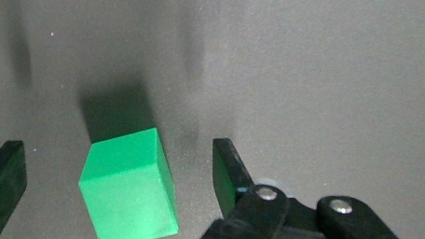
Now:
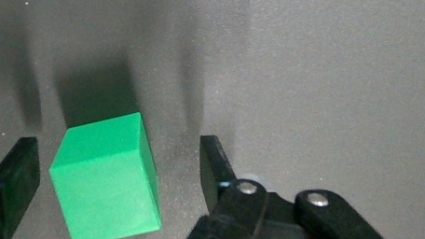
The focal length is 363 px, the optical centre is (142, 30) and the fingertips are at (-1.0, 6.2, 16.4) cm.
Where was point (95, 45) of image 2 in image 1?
[110, 59]
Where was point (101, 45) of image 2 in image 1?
[115, 58]
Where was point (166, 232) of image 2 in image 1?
[183, 235]
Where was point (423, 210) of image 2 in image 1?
[422, 211]
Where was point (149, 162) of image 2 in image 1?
[166, 173]
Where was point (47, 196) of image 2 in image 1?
[76, 205]
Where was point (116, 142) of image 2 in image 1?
[136, 156]
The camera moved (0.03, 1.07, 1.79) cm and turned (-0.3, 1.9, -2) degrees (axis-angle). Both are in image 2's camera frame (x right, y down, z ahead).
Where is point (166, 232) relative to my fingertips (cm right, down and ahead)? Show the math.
In image 1: (183, 235)
Lens distortion: small
With the camera's turn undone = (183, 235) rotated by (0.3, -1.9, 2) degrees = (164, 233)
Disparity in x = 164 - 166 = -2 px, too small to triangulate
Estimated depth ≈ 17.5 cm
Right of the camera ≈ 1.2 cm
Down from the camera ≈ 9.9 cm
From the fingertips = (right, down, depth) - fingertips = (1.2, 9.9, 17.5) - (-1.0, 6.2, 16.4) = (2.2, 3.7, 1.1) cm
Would the fingertips close on that exact spot? no
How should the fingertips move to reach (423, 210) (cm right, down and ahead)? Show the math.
In image 1: (422, 211)
Lens distortion: small
With the camera's turn undone = (422, 211) rotated by (0.3, -1.9, 2) degrees = (396, 213)
Disparity in x = 396 - 423 = -27 px
Pixels from centre = 396 - 142 = 254 px
Depth = (focal length * move right - pixels from centre * move ahead) / disparity = (363 * 0.03 - 254 * 1.79) / (-27) = (10.89 - 454.66) / (-27) = -443.77 / (-27) = 16.4 cm
Right of the camera = (x - centre x) * depth / focal length = (423 - 142) * 16.4 / 363 = 12.7 cm
Down from the camera = (y - centre y) * depth / focal length = (210 - 30) * 16.4 / 363 = 8.1 cm
From the fingertips = (right, down, depth) - fingertips = (12.7, 8.1, 16.4) - (-1.0, 6.2, 16.4) = (13.7, 1.9, 0.0) cm
Would the fingertips close on that exact spot? no
